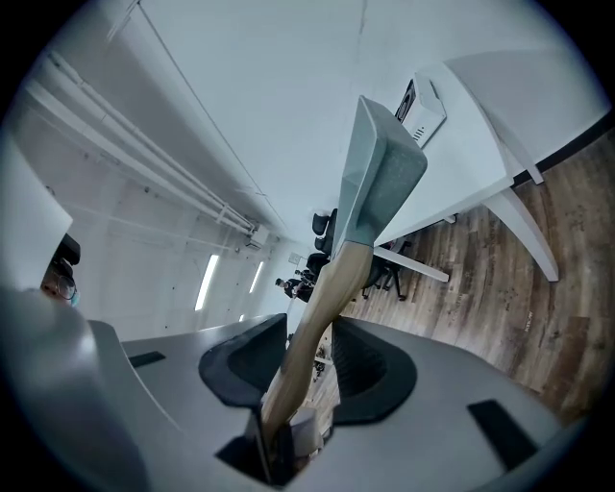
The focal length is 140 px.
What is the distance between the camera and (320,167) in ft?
3.704

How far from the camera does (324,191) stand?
1449 millimetres

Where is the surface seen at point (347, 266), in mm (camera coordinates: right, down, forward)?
(24, 11, 88)

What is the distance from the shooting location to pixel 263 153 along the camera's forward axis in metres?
1.106

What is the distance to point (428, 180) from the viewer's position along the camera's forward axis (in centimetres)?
33.2

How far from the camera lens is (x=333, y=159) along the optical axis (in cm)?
99.3

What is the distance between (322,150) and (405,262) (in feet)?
3.307

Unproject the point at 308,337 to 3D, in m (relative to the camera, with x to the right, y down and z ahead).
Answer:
(0.000, 0.059, 0.086)

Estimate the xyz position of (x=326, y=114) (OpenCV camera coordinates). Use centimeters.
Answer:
(9.9, -76.0, 64.9)

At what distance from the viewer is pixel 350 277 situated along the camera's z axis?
87 millimetres

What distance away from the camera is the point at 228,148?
108.8cm

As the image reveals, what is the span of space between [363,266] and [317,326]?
0.158 feet

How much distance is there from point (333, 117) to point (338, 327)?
38.83 inches

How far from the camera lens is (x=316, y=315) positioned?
0.289 ft

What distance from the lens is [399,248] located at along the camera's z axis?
153.2 centimetres
